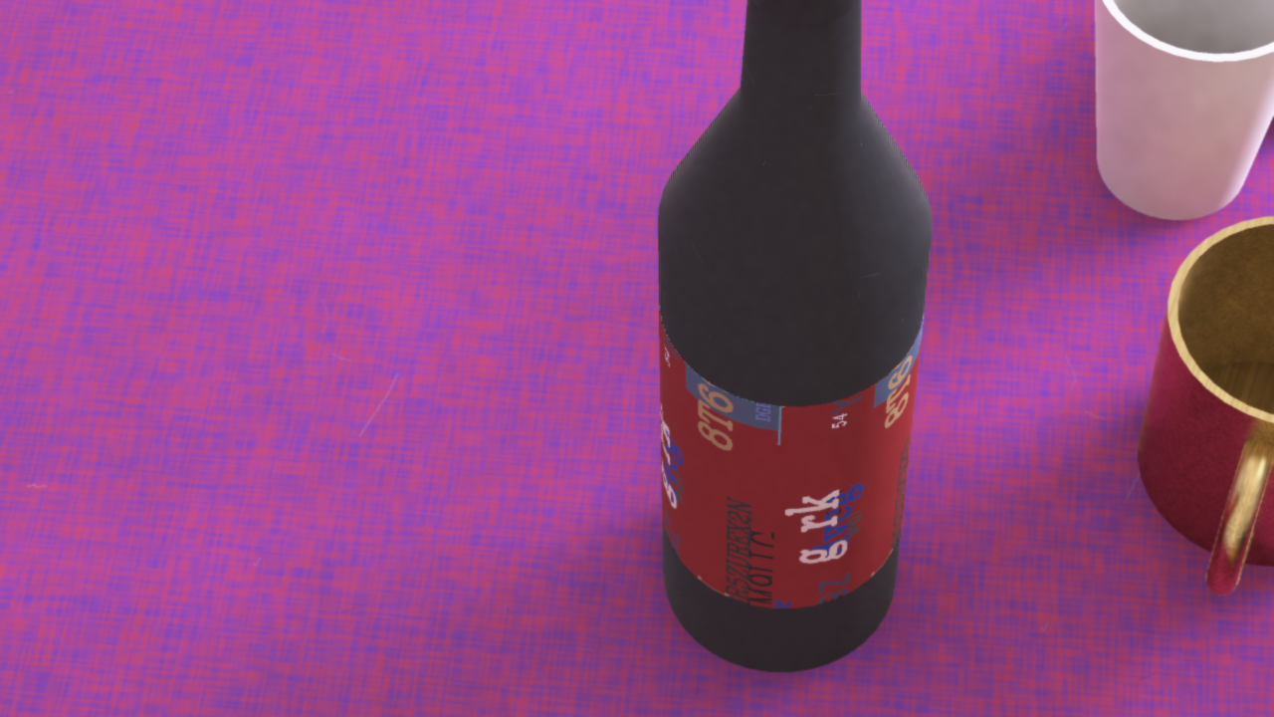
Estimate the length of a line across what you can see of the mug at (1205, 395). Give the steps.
Real size ~ 10.3 cm
Endpoints: (1205, 239), (1205, 549)
Size in pixels = 549 - 239 = 310 px
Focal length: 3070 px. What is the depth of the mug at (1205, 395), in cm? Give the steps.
Depth = focal length * real size / size in pixels = 3070 * 10.3 / 310 = 102.0 cm
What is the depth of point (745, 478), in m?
0.891
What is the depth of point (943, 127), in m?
1.108
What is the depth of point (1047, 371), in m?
1.046
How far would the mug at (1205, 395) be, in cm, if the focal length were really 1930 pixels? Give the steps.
Depth = focal length * real size / size in pixels = 1930 * 10.3 / 310 = 64.1 cm
